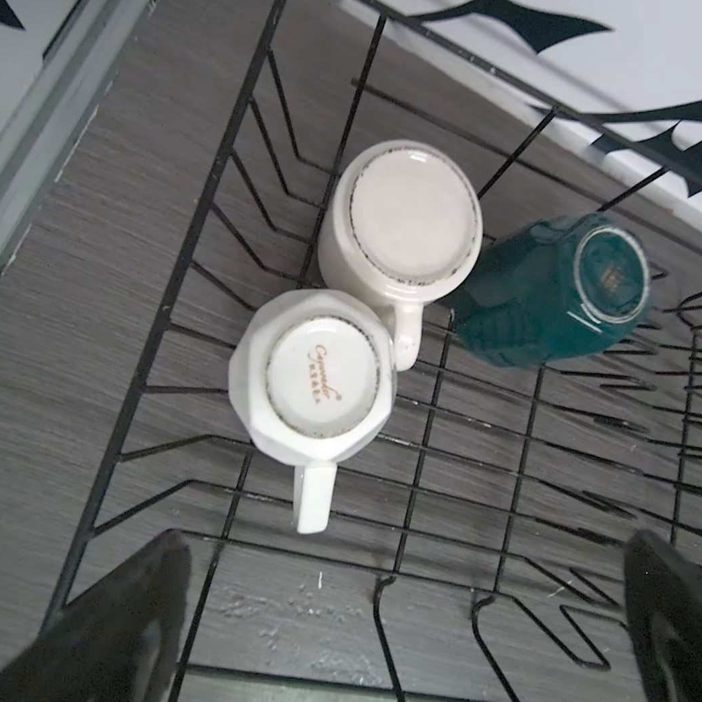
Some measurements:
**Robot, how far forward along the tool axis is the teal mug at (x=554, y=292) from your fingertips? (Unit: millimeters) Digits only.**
143

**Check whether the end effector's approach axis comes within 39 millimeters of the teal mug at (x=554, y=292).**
No

